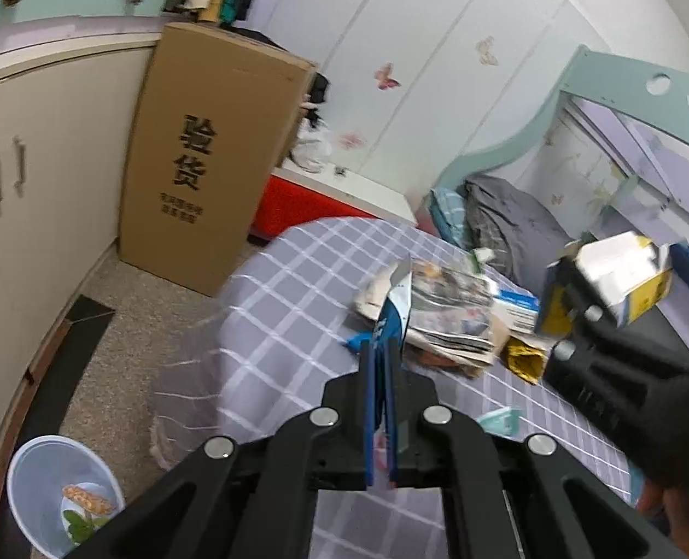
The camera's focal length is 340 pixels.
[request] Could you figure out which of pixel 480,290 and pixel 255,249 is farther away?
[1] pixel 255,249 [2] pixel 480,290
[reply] 1
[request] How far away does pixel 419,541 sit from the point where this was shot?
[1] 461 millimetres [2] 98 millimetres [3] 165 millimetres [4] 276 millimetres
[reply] 3
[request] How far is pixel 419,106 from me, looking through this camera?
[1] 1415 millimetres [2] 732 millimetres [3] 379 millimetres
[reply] 1
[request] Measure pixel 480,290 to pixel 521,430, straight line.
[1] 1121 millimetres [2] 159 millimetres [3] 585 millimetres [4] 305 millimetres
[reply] 2
